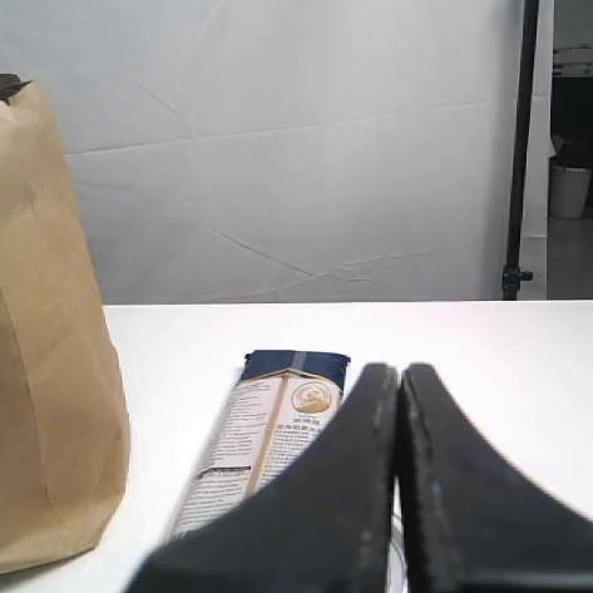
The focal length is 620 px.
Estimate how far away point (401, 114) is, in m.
0.947
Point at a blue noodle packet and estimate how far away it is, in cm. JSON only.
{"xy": [261, 430], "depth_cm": 47.8}
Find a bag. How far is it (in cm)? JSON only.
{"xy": [47, 331], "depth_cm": 33.2}
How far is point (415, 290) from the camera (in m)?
1.050
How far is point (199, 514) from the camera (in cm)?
39.9
